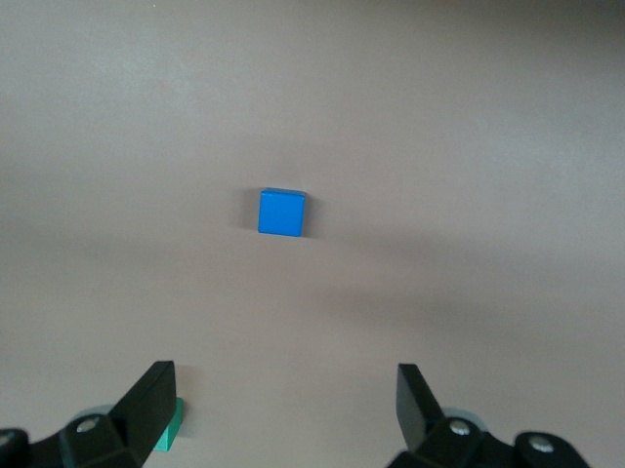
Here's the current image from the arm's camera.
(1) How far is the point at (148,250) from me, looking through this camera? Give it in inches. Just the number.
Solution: 19.5
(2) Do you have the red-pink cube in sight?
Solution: No.
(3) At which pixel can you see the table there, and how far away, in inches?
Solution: (282,406), 21.6 in
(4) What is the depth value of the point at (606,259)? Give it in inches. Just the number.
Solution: 19.9
